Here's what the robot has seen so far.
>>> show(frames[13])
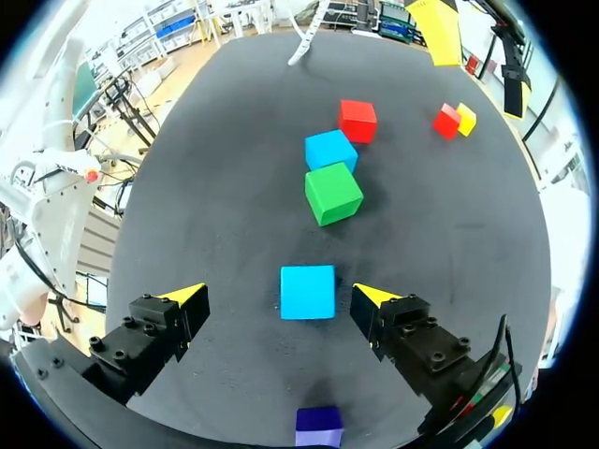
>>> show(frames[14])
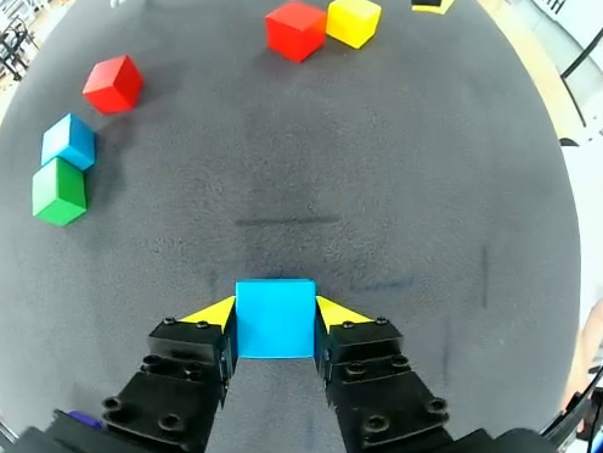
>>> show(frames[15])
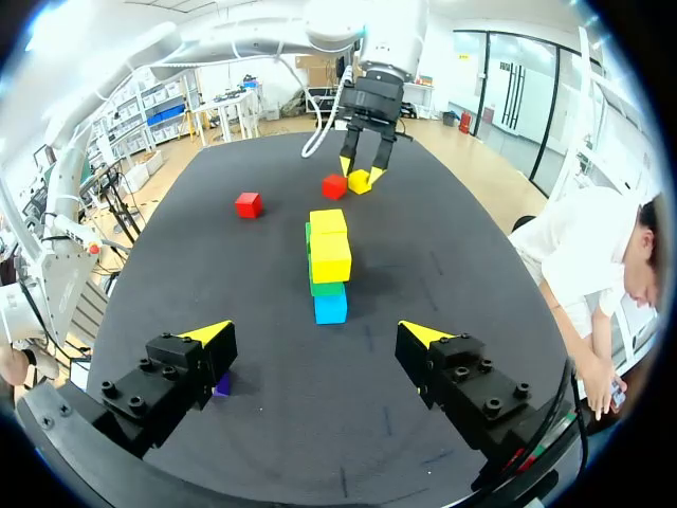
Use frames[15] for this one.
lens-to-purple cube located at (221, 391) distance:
0.15 metres
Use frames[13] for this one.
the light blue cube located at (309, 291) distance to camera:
0.10 metres
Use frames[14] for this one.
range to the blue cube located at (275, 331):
0.09 metres
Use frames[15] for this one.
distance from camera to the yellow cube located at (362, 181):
0.37 metres
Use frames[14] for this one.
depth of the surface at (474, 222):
0.14 metres
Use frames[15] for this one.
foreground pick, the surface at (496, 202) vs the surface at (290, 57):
the surface at (496, 202)
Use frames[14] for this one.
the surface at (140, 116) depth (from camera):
0.14 metres
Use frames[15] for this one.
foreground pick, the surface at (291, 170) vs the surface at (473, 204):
the surface at (473, 204)
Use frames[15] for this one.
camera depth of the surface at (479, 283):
0.24 metres
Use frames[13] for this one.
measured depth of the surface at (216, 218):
0.15 metres
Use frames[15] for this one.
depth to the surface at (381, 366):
0.19 metres
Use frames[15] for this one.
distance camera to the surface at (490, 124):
2.96 metres
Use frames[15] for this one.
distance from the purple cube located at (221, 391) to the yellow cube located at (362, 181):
0.36 metres
